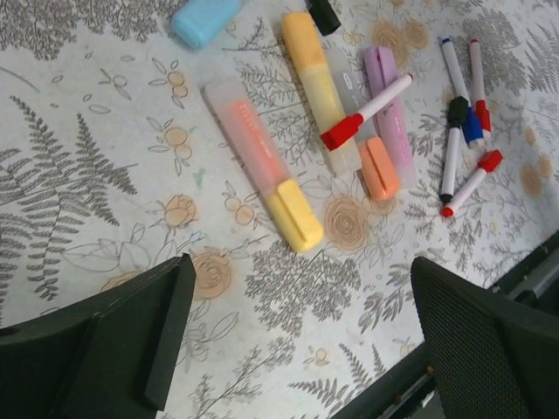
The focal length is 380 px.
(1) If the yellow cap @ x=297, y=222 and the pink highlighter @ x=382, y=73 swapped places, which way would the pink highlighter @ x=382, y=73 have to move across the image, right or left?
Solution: Left.
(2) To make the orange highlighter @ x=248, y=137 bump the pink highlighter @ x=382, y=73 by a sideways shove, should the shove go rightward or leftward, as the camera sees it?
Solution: Rightward.
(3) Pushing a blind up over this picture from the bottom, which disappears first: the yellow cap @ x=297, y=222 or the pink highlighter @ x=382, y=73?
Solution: The yellow cap.
